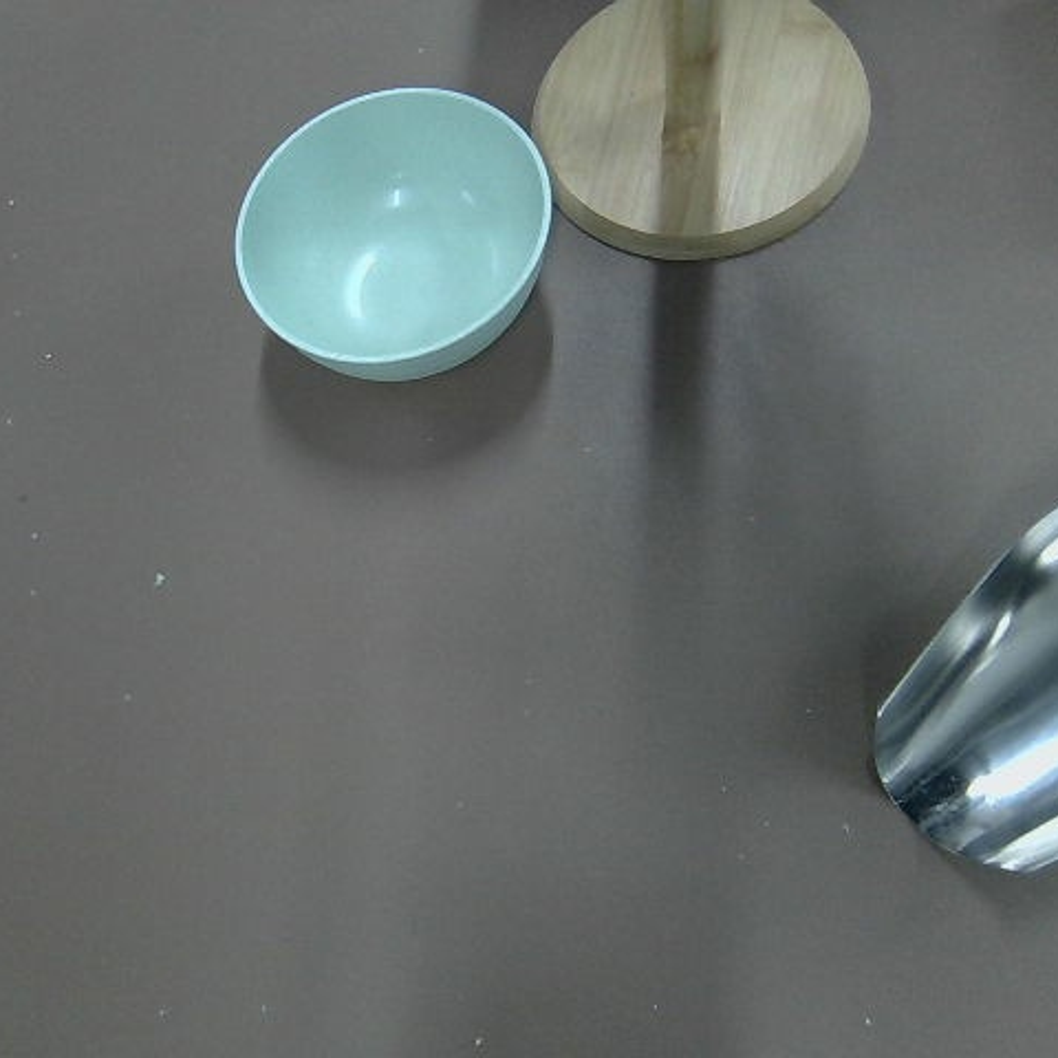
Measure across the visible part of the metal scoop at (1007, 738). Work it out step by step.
Actual size ≈ 10.6 cm
Edges: (1007, 552), (1007, 869)
Size in pixels = 869 - 552 = 317 px
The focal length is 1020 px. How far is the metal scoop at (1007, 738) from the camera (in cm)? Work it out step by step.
Depth = focal length · actual size / size in pixels = 1020 · 10.6 / 317 = 34.1 cm
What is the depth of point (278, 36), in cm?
54.2
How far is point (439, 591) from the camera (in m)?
0.42
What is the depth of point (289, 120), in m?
0.52
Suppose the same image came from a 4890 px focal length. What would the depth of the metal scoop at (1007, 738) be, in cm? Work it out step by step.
Depth = focal length · actual size / size in pixels = 4890 · 10.6 / 317 = 163.5 cm
